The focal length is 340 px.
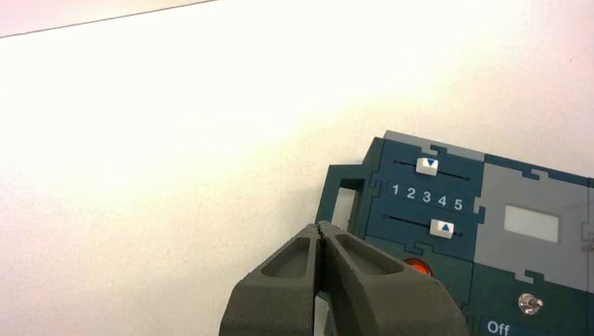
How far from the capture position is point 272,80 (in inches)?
18.17

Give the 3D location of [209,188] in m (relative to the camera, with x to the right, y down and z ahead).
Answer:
(-0.104, 0.025, 0.411)

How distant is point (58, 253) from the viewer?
0.385 meters

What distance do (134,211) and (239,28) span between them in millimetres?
288

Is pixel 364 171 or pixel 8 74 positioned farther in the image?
pixel 8 74

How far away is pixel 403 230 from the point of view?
0.308 meters

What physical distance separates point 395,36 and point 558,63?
225mm

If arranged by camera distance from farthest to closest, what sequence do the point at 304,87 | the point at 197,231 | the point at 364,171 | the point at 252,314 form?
the point at 304,87
the point at 197,231
the point at 364,171
the point at 252,314

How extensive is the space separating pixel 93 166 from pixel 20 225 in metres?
0.104

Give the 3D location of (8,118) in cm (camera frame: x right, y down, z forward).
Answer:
(-37.8, -6.5, 44.4)

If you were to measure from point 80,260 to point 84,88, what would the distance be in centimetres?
23.0

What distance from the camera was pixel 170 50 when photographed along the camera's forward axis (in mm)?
478

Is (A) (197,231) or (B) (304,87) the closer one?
(A) (197,231)

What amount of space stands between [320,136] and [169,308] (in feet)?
0.868

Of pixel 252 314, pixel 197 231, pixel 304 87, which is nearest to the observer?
pixel 252 314

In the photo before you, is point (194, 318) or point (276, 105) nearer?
point (194, 318)

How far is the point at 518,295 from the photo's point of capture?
11.41 inches

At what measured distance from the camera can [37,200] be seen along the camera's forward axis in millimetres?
407

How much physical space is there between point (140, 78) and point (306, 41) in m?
0.232

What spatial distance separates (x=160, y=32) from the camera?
48.9 centimetres

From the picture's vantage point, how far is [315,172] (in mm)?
418

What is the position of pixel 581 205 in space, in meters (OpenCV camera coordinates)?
(0.266, 0.036, 0.317)

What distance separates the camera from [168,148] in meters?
0.429
